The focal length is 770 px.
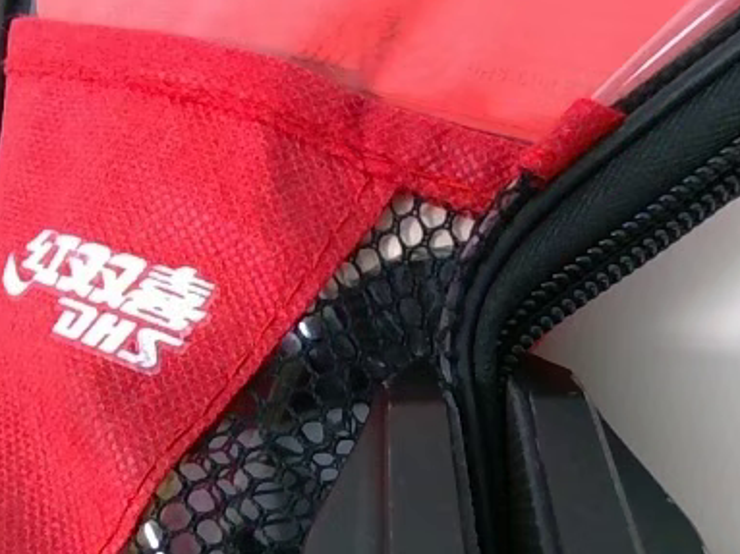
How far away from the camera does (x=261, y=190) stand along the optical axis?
0.10 meters

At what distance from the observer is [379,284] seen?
95 millimetres

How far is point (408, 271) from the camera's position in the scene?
0.09 meters

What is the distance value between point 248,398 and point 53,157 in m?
0.05

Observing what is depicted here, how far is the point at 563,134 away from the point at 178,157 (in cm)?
5.2

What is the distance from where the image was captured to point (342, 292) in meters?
0.10

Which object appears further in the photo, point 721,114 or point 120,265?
point 120,265

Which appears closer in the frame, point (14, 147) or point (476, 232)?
point (476, 232)

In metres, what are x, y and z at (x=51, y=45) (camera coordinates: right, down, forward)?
(-0.049, -0.036, 0.122)

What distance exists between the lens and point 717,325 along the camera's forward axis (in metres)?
0.10

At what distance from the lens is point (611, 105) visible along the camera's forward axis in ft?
0.27

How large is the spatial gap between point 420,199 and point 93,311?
0.160 feet

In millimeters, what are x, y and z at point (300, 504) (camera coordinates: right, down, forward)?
(-8, 28, 93)

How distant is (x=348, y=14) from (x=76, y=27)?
0.147ft

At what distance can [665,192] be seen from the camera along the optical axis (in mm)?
83

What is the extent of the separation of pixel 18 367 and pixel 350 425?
0.05 m

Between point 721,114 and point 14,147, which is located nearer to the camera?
point 721,114

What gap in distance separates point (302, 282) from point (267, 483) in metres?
0.03

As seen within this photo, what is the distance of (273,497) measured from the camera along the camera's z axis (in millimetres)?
94

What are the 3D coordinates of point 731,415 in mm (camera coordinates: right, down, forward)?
(46, 18, 95)

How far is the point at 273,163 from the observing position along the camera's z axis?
0.330 feet
